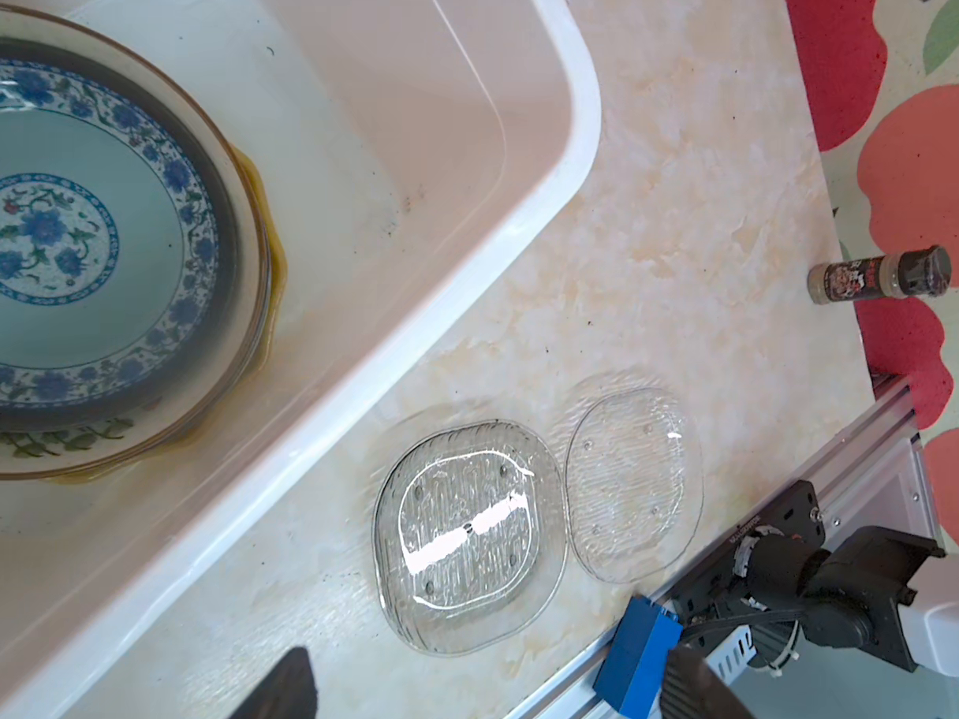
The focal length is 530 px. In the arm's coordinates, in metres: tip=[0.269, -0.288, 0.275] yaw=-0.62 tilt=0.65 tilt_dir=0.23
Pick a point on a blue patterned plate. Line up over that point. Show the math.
Blue patterned plate: at (1, 218)
Spot straight below the gripper: (303, 460)
Offset right in the image ≈ -0.128 m
Offset up in the image ≈ 0.112 m
Image right, in the arm's axes = (cos(yaw), sin(yaw)) = (cos(-0.62), sin(-0.62)) = (0.814, -0.581)
Image up, in the arm's axes = (-sin(yaw), cos(yaw)) = (0.581, 0.814)
Move = offset right * image right + offset up * image up = -0.128 * (0.814, -0.581) + 0.112 * (0.581, 0.814) = (-0.039, 0.166) m
Goal = tip + move = (0.269, -0.288) + (-0.039, 0.166) = (0.230, -0.122) m
Distance to move = sqrt((-0.039)^2 + 0.166^2) = 0.171 m
Lined up before moving (within 0.02 m)? 0.171 >= 0.02, so no
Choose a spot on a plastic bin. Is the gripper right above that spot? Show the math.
Plastic bin: at (269, 1)
Spot straight below the gripper: (303, 460)
Offset right in the image ≈ -0.021 m
Offset up in the image ≈ 0.259 m
Image right, in the arm's axes = (cos(yaw), sin(yaw)) = (cos(-0.62), sin(-0.62)) = (0.814, -0.581)
Image up, in the arm's axes = (-sin(yaw), cos(yaw)) = (0.581, 0.814)
Move = offset right * image right + offset up * image up = -0.021 * (0.814, -0.581) + 0.259 * (0.581, 0.814) = (0.133, 0.223) m
Goal = tip + move = (0.269, -0.288) + (0.133, 0.223) = (0.402, -0.065) m
Distance to move = sqrt(0.133^2 + 0.223^2) = 0.260 m
Lined up (within 0.02 m)? 0.260 >= 0.02, so no
